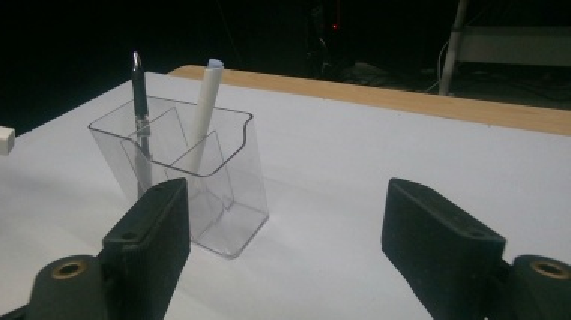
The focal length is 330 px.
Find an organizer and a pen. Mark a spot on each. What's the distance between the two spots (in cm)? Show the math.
Organizer: at (224, 178), depth ~ 22.1 cm
Pen: at (140, 104), depth ~ 28.8 cm
Difference in the image plane ~ 10.3 cm
Depth difference = 28.8 - 22.1 = 6.7 cm
Distance = sqrt(difference in the image plane**2 + depth difference**2) = sqrt(10.3**2 + 6.7**2) = 12.3 cm
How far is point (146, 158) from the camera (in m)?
0.235
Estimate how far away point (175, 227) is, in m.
0.083
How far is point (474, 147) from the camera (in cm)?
32.8
